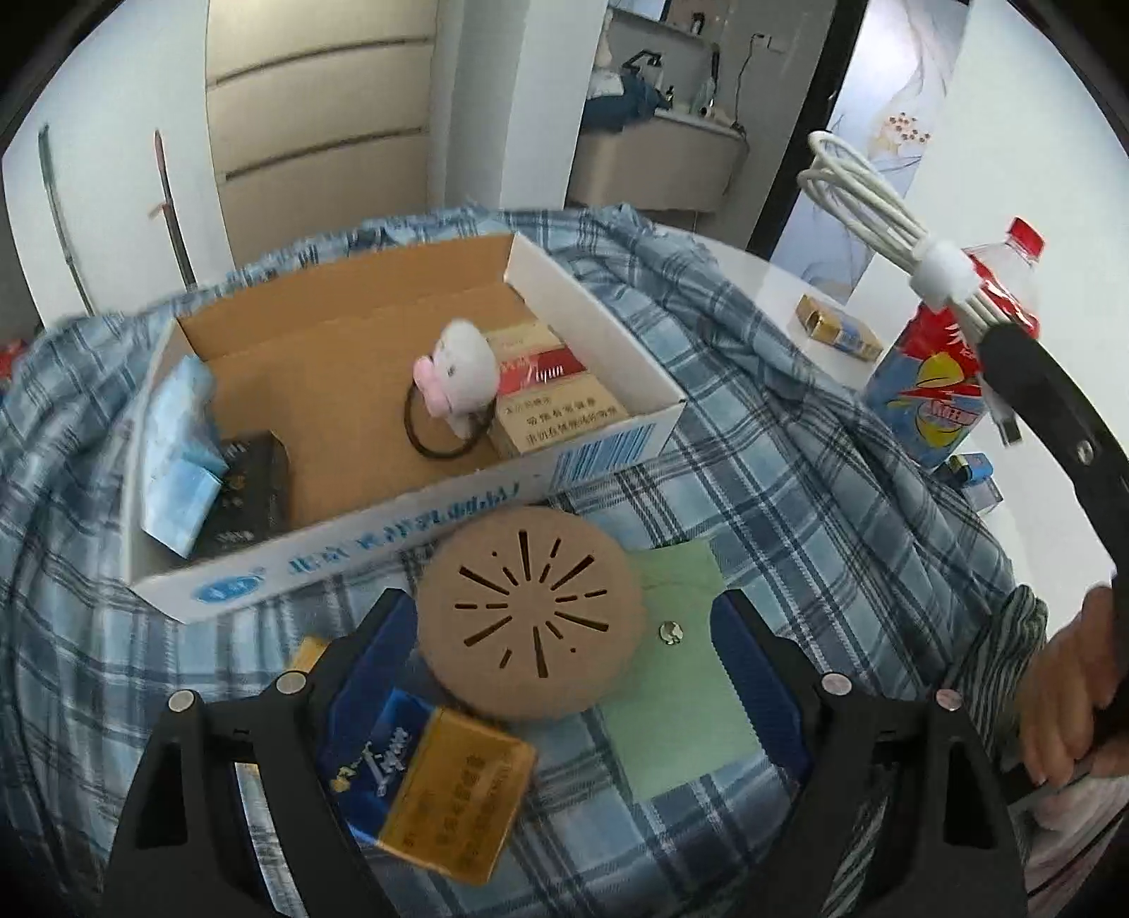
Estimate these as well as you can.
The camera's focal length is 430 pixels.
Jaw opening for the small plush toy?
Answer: 3.8 cm.
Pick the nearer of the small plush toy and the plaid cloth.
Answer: The small plush toy.
